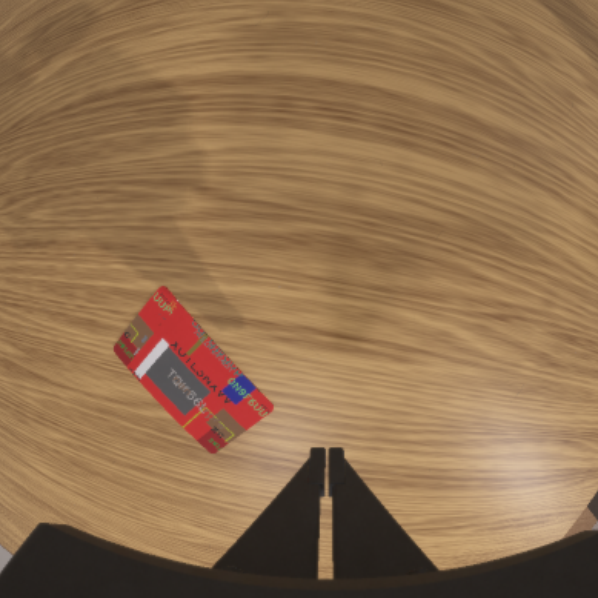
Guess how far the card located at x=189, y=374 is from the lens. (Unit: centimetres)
~15.1 centimetres.
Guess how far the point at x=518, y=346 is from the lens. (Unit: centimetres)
~13.3 centimetres.
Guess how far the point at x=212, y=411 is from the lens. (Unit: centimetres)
~15.4 centimetres.
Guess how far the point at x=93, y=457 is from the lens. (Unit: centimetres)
~17.3 centimetres.
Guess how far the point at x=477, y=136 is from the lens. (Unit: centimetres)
~11.9 centimetres.
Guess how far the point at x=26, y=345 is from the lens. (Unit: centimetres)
~16.3 centimetres.
